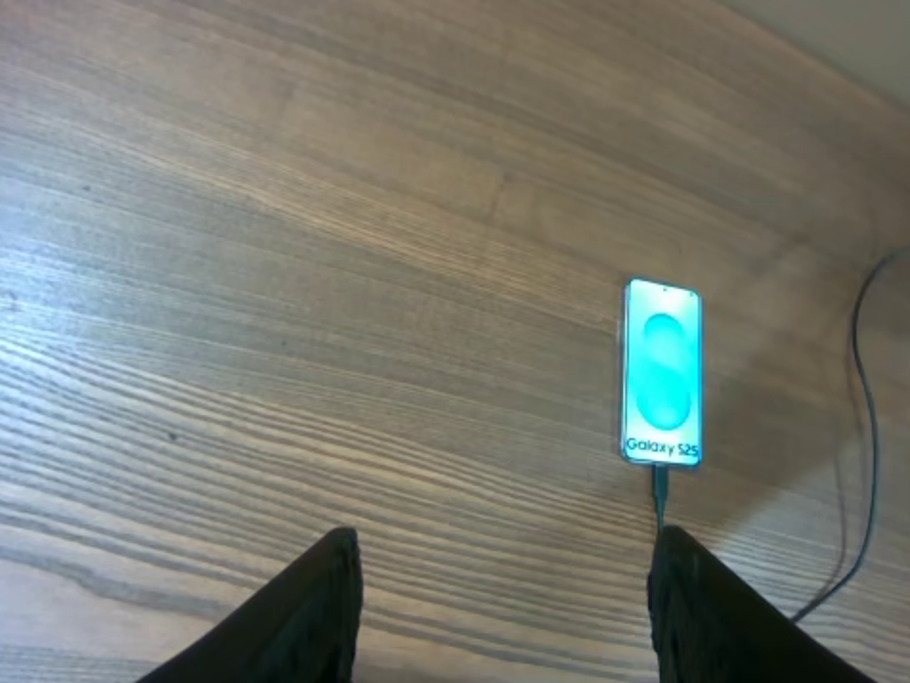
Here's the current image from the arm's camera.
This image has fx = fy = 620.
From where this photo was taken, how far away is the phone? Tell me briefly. The camera is separated from the phone by 19.5 inches.
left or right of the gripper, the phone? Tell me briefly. Relative to my fingers, the phone is on my right.
